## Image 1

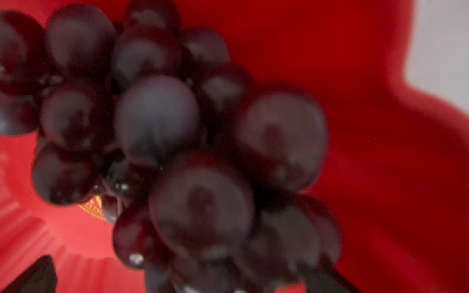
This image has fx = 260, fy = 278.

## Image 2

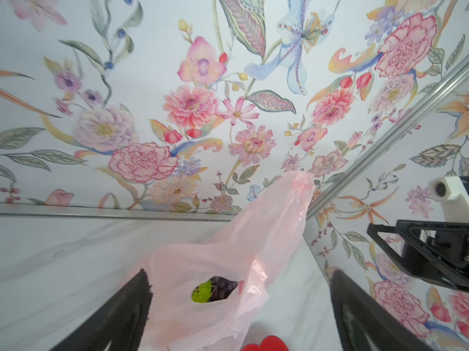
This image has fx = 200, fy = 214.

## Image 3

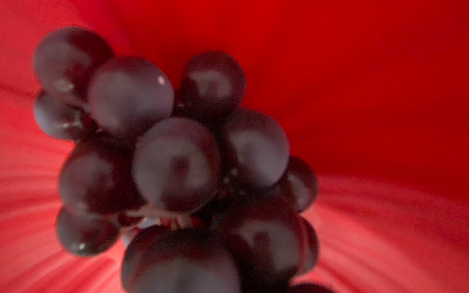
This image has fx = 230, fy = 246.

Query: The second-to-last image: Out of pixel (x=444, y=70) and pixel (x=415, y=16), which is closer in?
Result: pixel (x=415, y=16)
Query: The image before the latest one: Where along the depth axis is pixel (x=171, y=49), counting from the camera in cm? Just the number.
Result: 36.2
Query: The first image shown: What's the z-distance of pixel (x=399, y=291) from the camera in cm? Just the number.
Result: 9.6
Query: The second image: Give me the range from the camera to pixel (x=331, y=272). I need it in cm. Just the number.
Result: 84.1
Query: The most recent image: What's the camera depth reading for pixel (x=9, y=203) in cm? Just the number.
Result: 11.3
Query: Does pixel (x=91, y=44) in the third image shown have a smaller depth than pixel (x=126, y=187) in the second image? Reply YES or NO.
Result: YES
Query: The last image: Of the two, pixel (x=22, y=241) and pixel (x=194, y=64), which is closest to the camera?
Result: pixel (x=194, y=64)
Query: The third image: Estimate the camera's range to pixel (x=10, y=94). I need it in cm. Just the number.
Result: 7.8
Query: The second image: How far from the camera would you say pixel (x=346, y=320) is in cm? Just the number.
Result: 7.5
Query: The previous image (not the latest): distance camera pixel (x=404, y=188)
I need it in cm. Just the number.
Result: 66.8
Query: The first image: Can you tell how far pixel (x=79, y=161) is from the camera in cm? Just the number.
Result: 6.2
